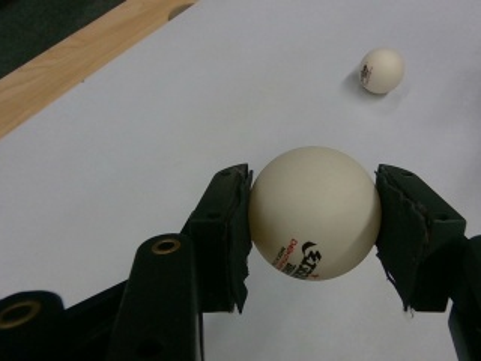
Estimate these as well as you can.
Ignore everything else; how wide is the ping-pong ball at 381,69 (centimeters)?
That'd be about 3.8 cm.
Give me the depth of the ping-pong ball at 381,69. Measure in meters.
That's 0.281 m.
